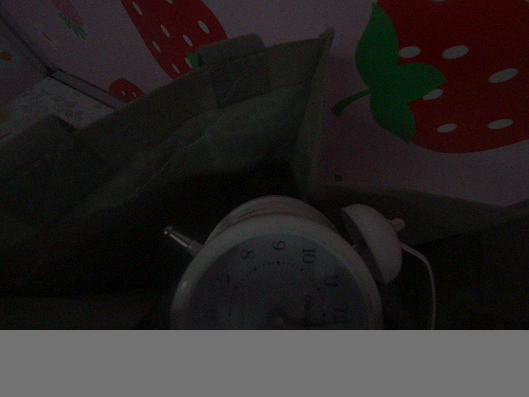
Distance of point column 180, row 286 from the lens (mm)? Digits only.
69
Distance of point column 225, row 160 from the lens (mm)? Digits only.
176
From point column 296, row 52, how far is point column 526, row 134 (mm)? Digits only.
206
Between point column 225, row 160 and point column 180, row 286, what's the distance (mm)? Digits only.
114
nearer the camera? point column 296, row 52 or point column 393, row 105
point column 296, row 52
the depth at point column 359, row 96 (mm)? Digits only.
233
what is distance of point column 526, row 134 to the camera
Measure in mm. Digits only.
177
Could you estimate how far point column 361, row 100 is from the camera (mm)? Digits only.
235
